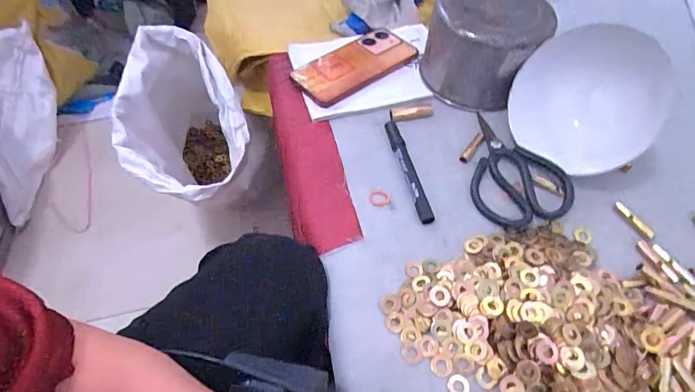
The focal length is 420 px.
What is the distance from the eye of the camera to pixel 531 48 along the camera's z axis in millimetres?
441

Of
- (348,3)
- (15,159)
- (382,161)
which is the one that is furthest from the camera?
(15,159)

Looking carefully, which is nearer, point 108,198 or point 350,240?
point 350,240

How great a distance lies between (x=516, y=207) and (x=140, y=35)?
60.2 centimetres

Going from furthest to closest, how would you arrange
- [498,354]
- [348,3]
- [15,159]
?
[15,159] > [348,3] > [498,354]

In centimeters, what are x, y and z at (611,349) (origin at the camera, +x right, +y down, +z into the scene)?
(19.6, 11.4, 31.5)

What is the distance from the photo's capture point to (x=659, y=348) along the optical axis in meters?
0.314

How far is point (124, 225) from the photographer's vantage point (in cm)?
94.3

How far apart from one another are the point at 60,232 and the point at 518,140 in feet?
3.021

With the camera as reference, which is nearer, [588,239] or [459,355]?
[459,355]

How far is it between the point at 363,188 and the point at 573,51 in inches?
9.79

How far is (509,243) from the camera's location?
38.4 cm

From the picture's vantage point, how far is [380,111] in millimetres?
497

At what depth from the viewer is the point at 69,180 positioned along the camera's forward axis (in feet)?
3.021

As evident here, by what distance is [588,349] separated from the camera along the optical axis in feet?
1.034

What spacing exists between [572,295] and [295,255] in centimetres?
22.8

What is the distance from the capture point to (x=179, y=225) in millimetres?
953

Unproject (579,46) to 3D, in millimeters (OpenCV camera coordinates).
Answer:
(228, -147, 416)

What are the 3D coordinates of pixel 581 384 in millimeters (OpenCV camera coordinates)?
(168, 136, 305)

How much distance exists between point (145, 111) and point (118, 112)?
43mm

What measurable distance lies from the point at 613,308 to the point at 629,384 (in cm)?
5.6

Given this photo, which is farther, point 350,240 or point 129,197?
point 129,197

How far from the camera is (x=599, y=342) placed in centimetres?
31.7
